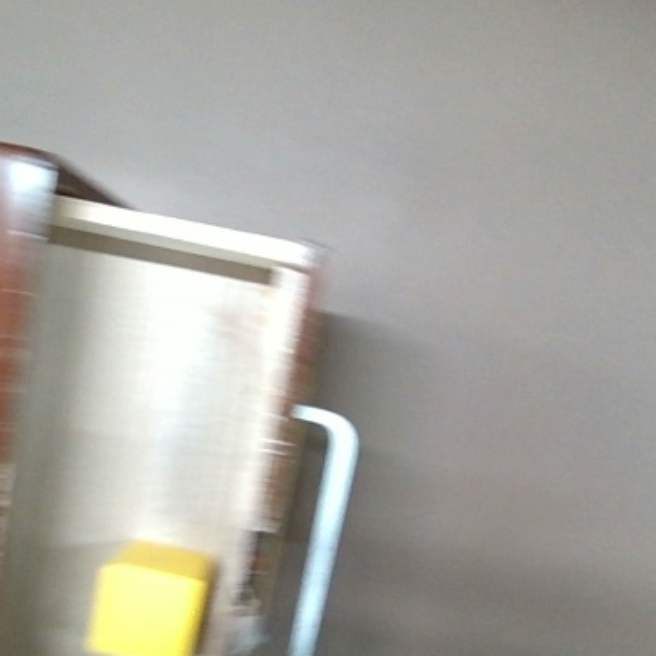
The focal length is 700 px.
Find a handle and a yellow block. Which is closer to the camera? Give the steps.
Handle: pixel (298, 642), depth ≈ 53.5 cm
Yellow block: pixel (149, 602), depth ≈ 36.2 cm
Depths: 36.2 < 53.5
Closer: yellow block
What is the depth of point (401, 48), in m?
0.49
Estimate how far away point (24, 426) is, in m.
0.36
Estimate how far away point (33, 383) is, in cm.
36.3
